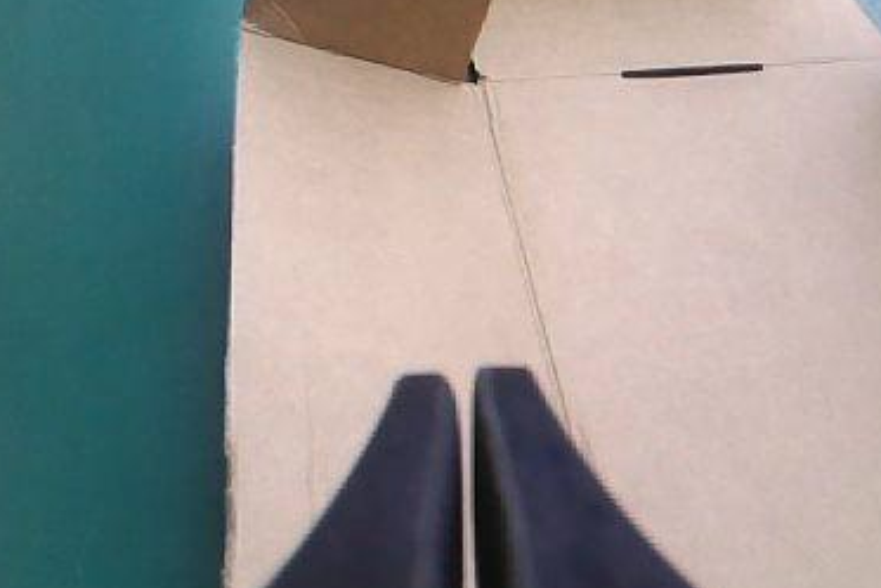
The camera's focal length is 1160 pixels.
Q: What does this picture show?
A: It shows a gripper's two dark fingers in front of a light brown cardboard box, with a teal-green surface to the left.
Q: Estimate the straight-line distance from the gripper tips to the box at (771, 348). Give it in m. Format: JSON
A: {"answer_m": 0.269}
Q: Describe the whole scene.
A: A light brown cardboard box fills most of the view, with crease lines, a darker flap at the top and a narrow dark slot near the upper right. A plain teal-green surface runs down the left side. Two dark gripper fingers reach in from the bottom, nearly touching each other.
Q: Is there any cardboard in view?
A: Yes, there is cardboard in view.
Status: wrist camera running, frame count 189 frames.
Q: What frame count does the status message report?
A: 189 frames
